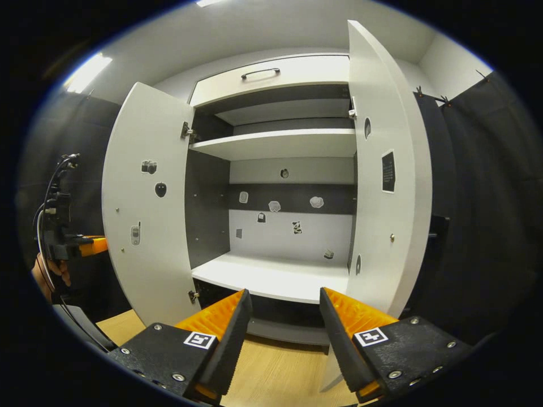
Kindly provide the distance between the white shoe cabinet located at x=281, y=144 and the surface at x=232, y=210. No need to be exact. 188 millimeters
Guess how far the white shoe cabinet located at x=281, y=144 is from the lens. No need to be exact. 231 millimeters
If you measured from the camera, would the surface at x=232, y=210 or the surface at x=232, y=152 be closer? the surface at x=232, y=152
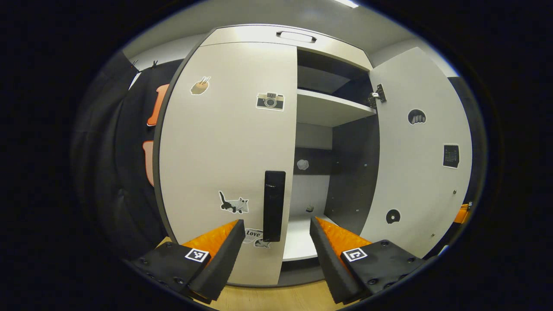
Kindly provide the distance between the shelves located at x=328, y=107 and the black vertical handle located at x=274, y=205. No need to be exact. 309 millimeters
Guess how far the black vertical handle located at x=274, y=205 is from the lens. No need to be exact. 190 millimeters
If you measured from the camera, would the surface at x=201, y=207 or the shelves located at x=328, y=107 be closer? the surface at x=201, y=207
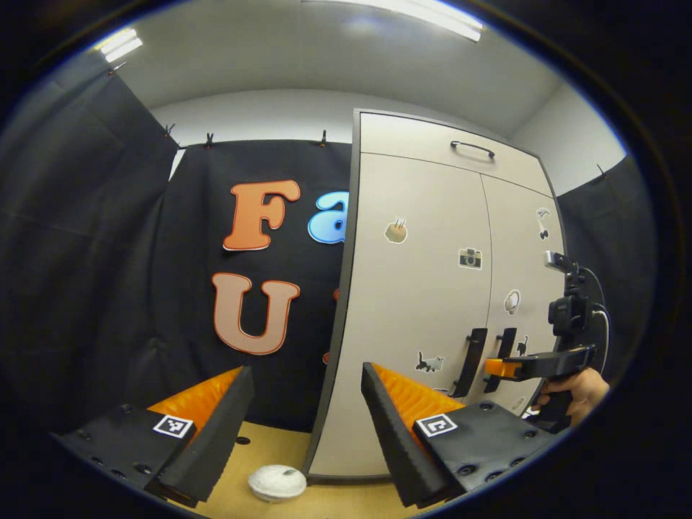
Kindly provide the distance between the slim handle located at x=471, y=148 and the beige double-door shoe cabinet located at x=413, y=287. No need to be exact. 400 millimeters
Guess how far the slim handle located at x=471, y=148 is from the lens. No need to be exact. 422 millimeters
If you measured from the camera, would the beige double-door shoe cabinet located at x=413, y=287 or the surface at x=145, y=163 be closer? the beige double-door shoe cabinet located at x=413, y=287
